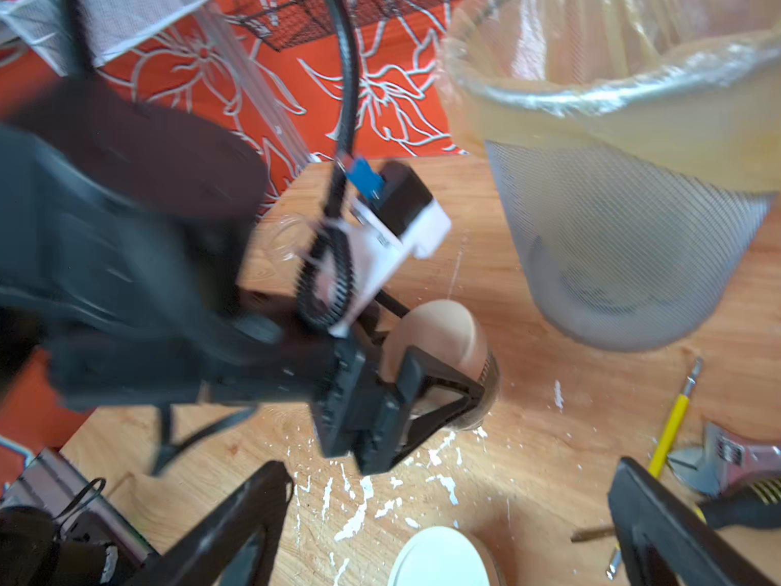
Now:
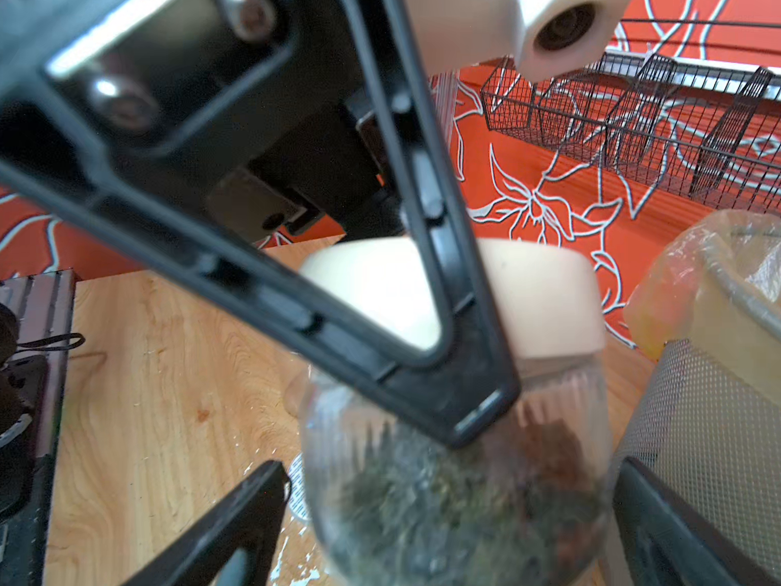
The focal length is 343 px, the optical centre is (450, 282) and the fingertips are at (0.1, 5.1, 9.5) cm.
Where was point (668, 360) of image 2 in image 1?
[493, 157]
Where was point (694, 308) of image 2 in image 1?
[465, 112]
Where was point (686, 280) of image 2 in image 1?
[453, 94]
